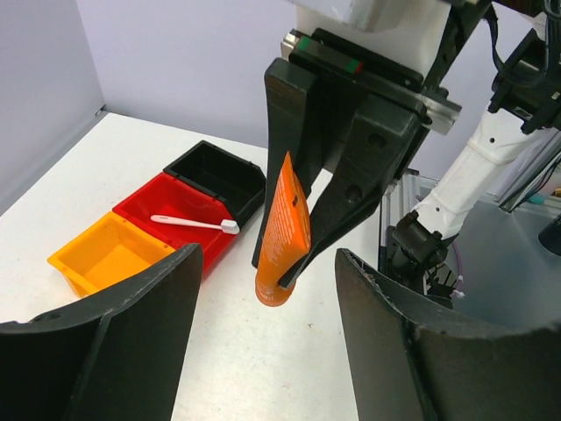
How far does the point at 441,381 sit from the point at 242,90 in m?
0.804

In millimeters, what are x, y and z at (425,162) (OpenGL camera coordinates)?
(350, 123, -818)

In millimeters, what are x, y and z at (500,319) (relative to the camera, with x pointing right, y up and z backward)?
(394, -187, -605)

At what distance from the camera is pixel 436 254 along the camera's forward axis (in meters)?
0.544

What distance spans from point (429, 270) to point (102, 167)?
0.699m

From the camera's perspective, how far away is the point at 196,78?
2.596ft

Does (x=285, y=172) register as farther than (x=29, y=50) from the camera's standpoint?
No

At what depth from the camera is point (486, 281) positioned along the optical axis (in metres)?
0.657

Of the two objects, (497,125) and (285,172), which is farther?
(497,125)

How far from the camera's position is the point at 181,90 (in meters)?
0.823

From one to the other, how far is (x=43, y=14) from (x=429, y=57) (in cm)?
79.9

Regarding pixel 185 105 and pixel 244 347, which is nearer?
pixel 244 347

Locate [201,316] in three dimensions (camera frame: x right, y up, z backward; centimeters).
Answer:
(-12.3, -16.2, -54.8)

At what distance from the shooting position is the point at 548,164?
2.311 feet

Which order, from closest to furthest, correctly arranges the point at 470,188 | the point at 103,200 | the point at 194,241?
the point at 470,188
the point at 194,241
the point at 103,200

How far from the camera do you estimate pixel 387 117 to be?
0.422 feet

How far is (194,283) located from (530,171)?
0.837 metres

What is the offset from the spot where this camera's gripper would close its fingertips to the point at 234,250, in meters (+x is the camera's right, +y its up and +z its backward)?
(-0.076, -0.049, -0.488)

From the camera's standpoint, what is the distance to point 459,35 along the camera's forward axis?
0.173 m

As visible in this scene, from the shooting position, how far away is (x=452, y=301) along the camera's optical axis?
2.035 ft

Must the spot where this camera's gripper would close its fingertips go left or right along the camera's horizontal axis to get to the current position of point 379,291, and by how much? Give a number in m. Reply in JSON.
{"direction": "right", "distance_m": 0.032}

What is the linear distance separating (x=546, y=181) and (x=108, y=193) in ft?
3.038

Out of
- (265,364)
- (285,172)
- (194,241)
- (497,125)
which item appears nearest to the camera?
(285,172)

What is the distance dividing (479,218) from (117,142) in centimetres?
84.4

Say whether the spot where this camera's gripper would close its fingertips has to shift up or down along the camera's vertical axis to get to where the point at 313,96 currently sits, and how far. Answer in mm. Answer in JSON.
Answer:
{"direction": "up", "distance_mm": 66}

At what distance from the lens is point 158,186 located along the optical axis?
0.633m

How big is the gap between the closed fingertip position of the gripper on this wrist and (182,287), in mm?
41
